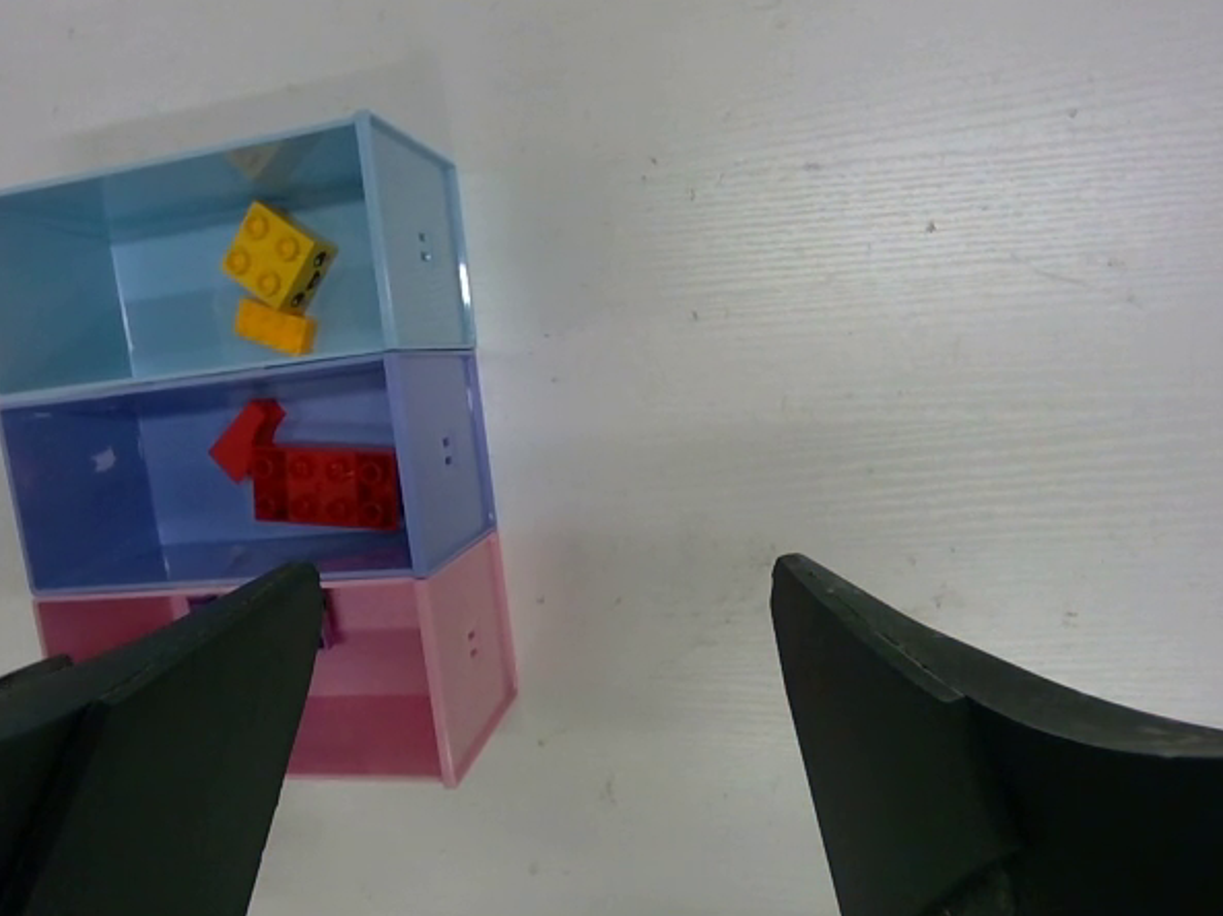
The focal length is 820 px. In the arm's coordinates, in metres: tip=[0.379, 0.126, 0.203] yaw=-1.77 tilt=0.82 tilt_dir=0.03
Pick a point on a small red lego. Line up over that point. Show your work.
Small red lego: pixel (254, 423)
Where the gripper would land: (667, 481)
Error right in the picture: about -0.167 m
Error up in the picture: about 0.024 m
Picture right, in the arm's axes = (cos(yaw), sin(yaw)) = (cos(-1.77), sin(-1.77)) = (-0.198, -0.980)
Picture up, in the arm's axes = (-sin(yaw), cos(yaw)) = (0.980, -0.198)
Move = error right * picture right + error up * picture up = -0.167 * (-0.198, -0.980) + 0.024 * (0.980, -0.198) = (0.057, 0.159) m
Goal = tip + move = (0.379, 0.126) + (0.057, 0.159) = (0.436, 0.285) m
Distance to move = sqrt(0.057^2 + 0.159^2) = 0.169 m
Lined up to begin with (within 0.02 m)? 0.169 >= 0.02, so no
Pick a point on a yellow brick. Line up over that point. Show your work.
Yellow brick: pixel (277, 258)
Where the gripper would land: (667, 481)
Error right in the picture: about -0.148 m
Error up in the picture: about 0.088 m
Picture right, in the arm's axes = (cos(yaw), sin(yaw)) = (cos(-1.77), sin(-1.77)) = (-0.198, -0.980)
Picture up, in the arm's axes = (-sin(yaw), cos(yaw)) = (0.980, -0.198)
Move = error right * picture right + error up * picture up = -0.148 * (-0.198, -0.980) + 0.088 * (0.980, -0.198) = (0.116, 0.128) m
Goal = tip + move = (0.379, 0.126) + (0.116, 0.128) = (0.495, 0.254) m
Distance to move = sqrt(0.116^2 + 0.128^2) = 0.173 m
Lined up to begin with (within 0.02 m)? 0.173 >= 0.02, so no
